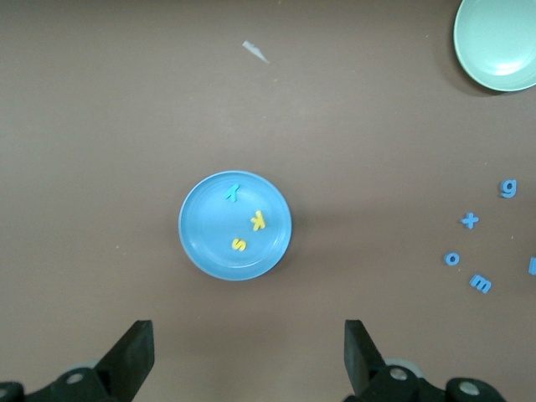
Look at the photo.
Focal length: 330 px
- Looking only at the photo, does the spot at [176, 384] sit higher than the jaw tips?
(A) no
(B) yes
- A
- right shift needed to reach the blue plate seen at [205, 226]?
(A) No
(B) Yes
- A
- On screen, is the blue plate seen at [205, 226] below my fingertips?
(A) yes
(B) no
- B
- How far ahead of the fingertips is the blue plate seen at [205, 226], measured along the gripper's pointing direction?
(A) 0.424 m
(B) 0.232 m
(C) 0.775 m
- A
